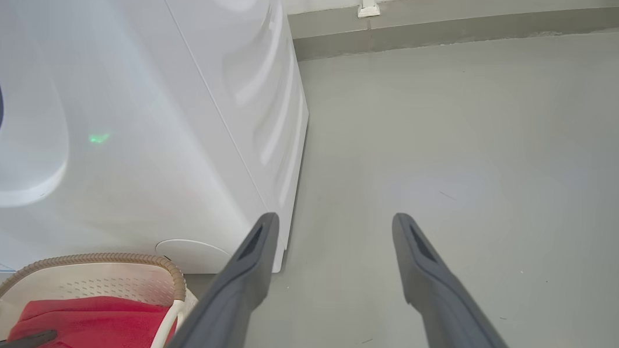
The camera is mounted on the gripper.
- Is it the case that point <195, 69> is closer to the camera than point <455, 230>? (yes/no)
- Yes
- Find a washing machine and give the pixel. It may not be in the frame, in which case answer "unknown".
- <145, 116>
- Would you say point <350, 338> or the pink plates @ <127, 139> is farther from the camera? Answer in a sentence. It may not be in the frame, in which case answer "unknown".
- unknown
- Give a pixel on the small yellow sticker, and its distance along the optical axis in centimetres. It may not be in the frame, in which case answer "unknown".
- unknown
